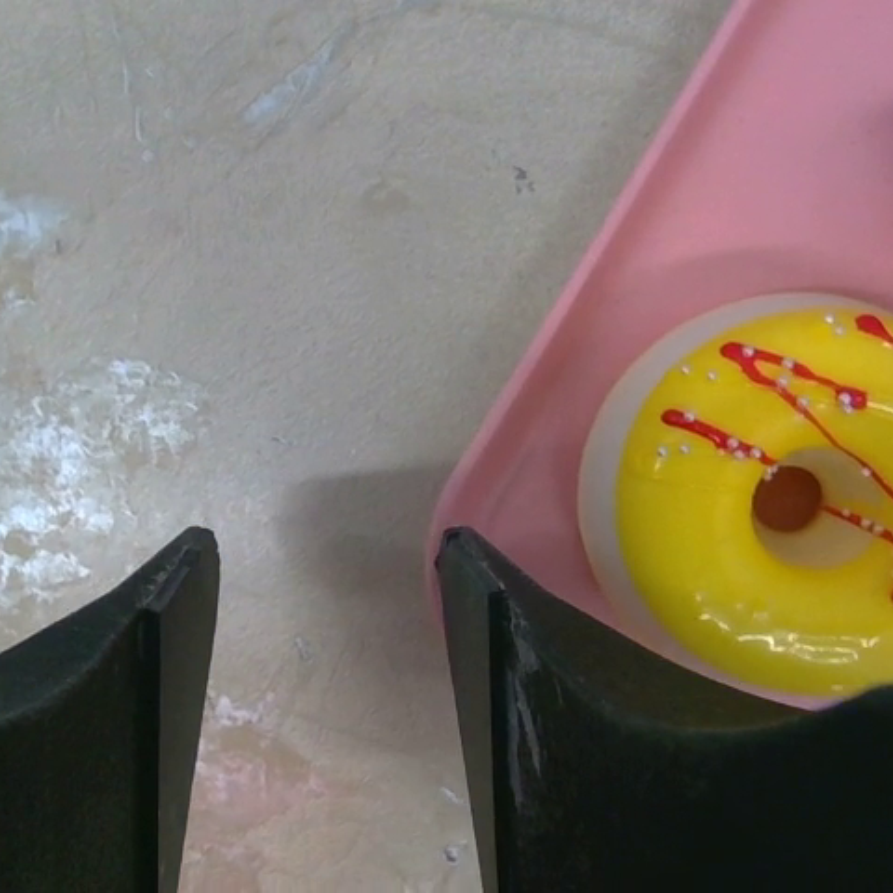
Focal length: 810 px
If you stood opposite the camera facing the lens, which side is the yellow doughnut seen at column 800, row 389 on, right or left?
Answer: left
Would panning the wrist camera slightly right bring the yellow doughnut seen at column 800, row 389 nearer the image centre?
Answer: yes
